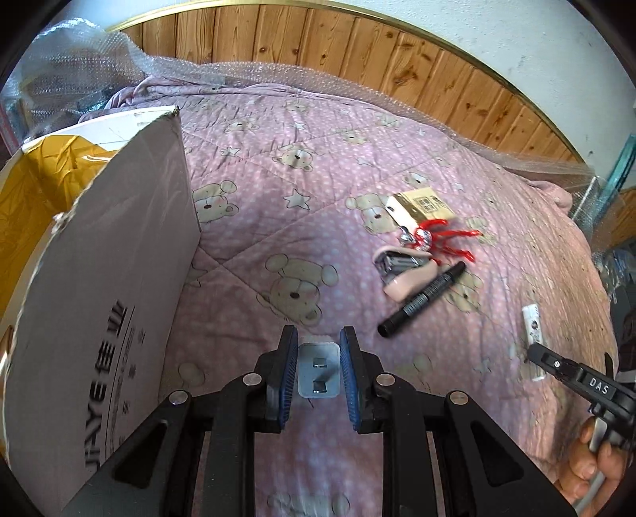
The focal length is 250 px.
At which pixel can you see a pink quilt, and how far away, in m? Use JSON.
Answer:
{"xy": [318, 167], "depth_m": 0.284}

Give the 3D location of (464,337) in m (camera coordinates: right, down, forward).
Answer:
(0.140, 0.065, 0.198)

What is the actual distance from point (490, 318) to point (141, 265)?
30.7 cm

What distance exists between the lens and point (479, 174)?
1.369 feet

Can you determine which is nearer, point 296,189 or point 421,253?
point 421,253

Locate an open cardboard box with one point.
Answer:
[99,286]

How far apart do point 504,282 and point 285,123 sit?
39.9cm

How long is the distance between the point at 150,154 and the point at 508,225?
49.2 centimetres

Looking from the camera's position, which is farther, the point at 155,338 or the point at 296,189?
the point at 296,189

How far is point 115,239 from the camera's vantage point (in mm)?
78

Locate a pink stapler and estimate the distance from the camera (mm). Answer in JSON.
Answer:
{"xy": [402, 274], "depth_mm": 192}

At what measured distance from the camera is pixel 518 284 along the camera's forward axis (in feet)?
0.85

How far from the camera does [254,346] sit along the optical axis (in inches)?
6.38

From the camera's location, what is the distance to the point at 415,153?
0.38 meters

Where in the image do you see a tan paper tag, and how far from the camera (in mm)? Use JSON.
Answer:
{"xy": [423, 205], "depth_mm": 250}

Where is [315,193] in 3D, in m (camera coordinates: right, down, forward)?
(-0.003, -0.082, 0.257)

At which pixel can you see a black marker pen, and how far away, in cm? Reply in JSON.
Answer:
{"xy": [421, 298], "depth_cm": 19.7}

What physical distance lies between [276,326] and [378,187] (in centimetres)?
21.2

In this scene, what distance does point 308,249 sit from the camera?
0.21 meters

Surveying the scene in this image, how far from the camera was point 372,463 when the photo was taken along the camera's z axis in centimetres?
12.9

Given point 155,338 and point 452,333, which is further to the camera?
point 452,333

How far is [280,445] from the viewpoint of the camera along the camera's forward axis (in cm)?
12.8

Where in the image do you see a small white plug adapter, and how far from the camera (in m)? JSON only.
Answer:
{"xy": [319, 370], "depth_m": 0.116}
